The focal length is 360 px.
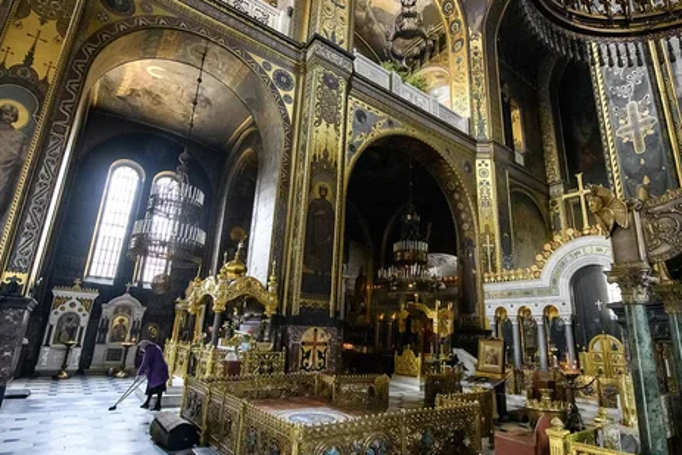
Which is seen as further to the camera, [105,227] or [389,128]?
[105,227]

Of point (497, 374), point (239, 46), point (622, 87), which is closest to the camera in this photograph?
point (622, 87)

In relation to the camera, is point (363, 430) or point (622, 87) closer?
point (363, 430)

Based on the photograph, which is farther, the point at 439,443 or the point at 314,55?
the point at 314,55

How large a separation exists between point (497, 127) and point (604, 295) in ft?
22.2

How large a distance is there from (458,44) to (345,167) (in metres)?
8.52

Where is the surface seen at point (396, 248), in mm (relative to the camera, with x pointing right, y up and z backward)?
(1796, -668, -11238)

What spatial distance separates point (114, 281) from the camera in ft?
42.0

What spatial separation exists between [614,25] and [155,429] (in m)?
6.73

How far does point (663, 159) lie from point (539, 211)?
34.8 feet

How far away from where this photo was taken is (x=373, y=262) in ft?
53.9

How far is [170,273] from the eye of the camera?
44.0 feet

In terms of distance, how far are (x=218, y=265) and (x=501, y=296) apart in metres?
10.0

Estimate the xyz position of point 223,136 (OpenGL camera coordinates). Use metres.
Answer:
(-4.67, 3.62, -14.69)

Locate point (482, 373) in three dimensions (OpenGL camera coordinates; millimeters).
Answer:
(2909, -2994, -7102)

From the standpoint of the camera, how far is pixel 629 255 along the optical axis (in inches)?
94.1

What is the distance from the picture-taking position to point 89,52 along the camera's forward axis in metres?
6.66

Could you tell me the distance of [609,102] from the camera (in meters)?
4.94

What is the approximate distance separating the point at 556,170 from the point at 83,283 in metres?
18.4

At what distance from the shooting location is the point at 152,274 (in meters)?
13.7

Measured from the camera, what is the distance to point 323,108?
878 centimetres

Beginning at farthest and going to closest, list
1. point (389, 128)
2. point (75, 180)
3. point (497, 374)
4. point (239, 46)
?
point (75, 180)
point (389, 128)
point (239, 46)
point (497, 374)

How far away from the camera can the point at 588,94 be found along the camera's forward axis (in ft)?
49.4
